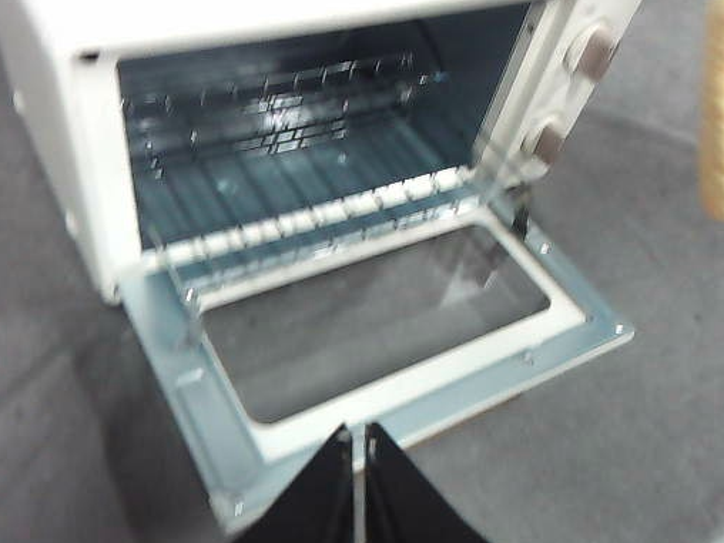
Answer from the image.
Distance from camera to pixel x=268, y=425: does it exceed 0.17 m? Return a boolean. True
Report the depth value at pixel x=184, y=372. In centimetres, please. 35.9
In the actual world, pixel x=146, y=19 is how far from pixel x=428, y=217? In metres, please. 0.274
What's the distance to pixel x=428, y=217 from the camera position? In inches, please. 19.7
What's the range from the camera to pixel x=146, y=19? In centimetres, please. 27.5
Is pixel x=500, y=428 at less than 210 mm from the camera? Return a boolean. False
